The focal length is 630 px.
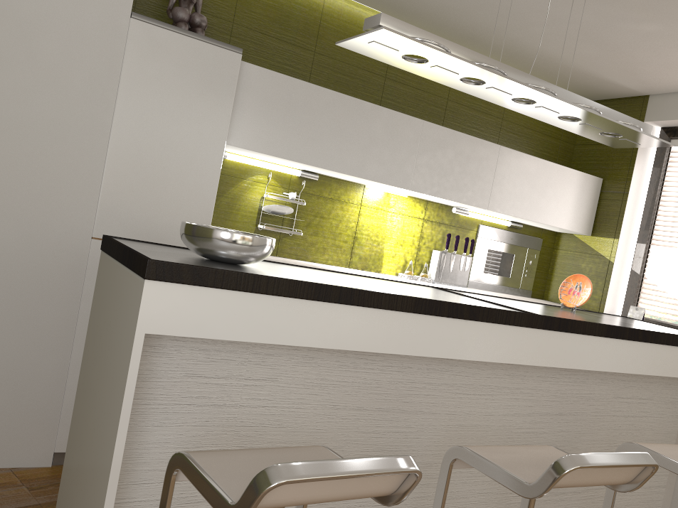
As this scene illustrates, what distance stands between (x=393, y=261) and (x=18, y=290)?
2329mm

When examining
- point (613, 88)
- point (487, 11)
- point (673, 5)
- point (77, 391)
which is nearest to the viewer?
point (77, 391)

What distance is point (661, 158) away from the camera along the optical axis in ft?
14.8

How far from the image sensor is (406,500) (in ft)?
7.99

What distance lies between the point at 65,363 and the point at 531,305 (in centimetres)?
218

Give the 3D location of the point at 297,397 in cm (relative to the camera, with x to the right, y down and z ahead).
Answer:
(-14, 49, 214)

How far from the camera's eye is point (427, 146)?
3855mm

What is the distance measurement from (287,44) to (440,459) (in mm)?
2454

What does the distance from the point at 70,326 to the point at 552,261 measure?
11.9ft

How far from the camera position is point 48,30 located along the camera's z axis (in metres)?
2.64

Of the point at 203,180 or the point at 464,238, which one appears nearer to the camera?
the point at 203,180

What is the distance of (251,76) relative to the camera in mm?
3244

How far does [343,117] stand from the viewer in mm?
3541

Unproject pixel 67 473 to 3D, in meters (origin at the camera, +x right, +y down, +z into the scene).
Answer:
(-0.92, 0.74, 2.12)

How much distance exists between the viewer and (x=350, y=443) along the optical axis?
227 centimetres

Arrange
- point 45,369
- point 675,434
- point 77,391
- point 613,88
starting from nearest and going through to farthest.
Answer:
point 77,391 < point 45,369 < point 675,434 < point 613,88

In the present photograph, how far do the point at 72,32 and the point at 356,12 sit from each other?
1.80 m

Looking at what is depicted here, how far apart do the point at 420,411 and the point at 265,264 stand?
2.68 feet

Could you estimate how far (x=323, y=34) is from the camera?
378cm

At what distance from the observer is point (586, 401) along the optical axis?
9.53ft

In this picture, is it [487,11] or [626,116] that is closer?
[626,116]

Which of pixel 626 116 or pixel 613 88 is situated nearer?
pixel 626 116

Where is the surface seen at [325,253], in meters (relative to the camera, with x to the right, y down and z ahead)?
(-0.09, 0.00, 3.97)
